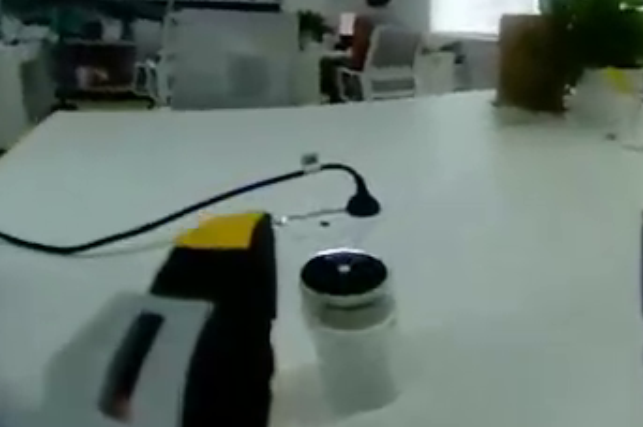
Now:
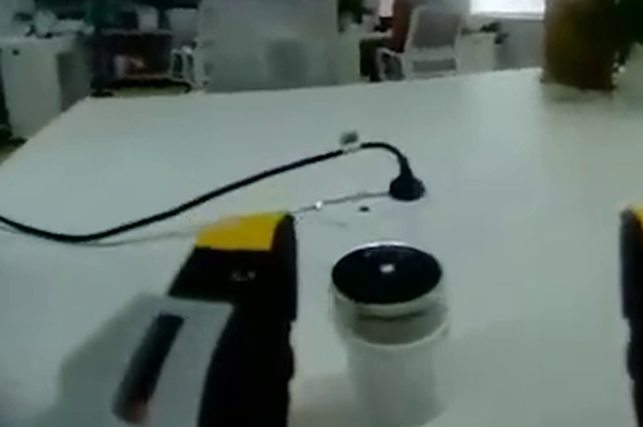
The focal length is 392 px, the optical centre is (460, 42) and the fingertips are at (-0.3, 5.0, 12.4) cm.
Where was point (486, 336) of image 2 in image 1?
[443, 334]
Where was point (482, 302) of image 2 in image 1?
[438, 304]
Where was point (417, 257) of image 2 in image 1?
[368, 262]
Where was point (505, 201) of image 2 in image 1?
[455, 217]
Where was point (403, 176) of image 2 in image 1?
[360, 195]
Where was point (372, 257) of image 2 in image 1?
[332, 260]
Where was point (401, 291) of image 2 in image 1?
[356, 286]
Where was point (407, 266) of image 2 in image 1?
[360, 268]
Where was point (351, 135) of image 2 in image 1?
[312, 157]
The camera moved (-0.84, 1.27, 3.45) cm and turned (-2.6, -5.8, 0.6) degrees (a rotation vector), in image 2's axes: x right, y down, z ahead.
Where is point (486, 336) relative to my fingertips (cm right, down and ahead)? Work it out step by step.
Match in image 1: (443, 334)
Lens distortion: too large to triangulate
Depth by eye ≈ 18.1 cm
Right of the camera ≈ 1.5 cm
Down from the camera ≈ 17.1 cm
Offset = (right, down, depth) - fingertips = (1.5, 17.1, 18.1) - (-0.3, 5.0, 12.4) = (1.8, 12.1, 5.7) cm
Between the fingers? no
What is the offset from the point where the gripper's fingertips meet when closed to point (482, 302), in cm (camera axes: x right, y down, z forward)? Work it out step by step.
Match in image 1: (438, 304)
Lens distortion: too large to triangulate
Depth by eye ≈ 21.3 cm
Right of the camera ≈ 1.5 cm
Down from the camera ≈ 16.8 cm
Offset = (right, down, depth) - fingertips = (1.5, 16.8, 21.3) - (-0.3, 5.0, 12.4) = (1.8, 11.8, 8.9) cm
Between the fingers? no
